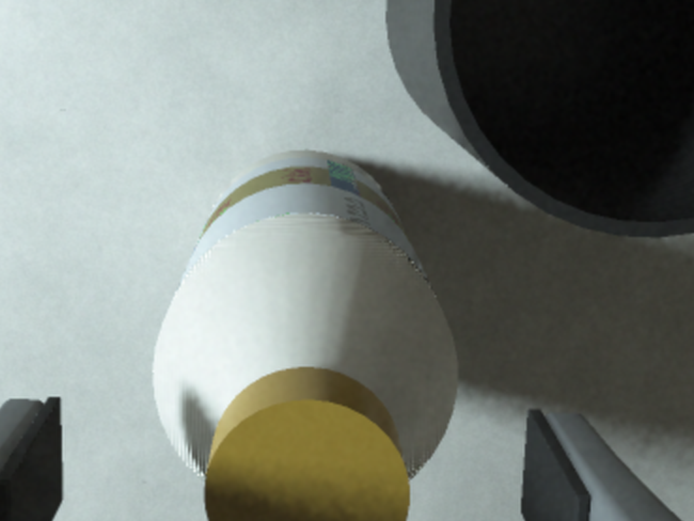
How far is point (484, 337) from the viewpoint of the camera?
0.984ft

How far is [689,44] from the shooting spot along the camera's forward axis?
0.863 feet

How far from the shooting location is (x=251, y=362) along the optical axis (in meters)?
0.161

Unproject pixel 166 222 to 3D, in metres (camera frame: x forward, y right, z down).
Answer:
(0.286, -0.054, -0.011)

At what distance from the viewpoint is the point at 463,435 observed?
0.308 meters

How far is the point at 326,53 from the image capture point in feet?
0.905

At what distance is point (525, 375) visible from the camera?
303mm

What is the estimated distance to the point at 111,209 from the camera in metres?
0.284

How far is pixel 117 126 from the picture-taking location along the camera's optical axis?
0.278 meters

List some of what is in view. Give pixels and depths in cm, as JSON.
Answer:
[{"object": "bottle", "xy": [303, 363], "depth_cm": 15.8}]
